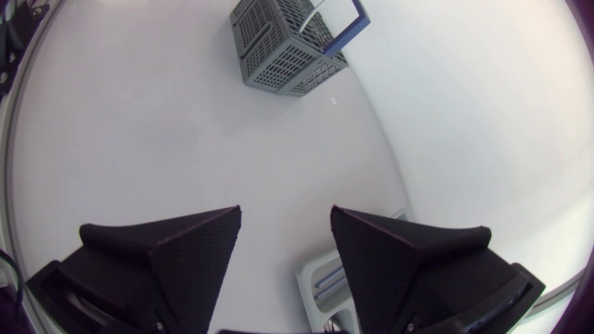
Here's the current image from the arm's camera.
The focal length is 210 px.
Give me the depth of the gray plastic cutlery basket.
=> 10.7 inches
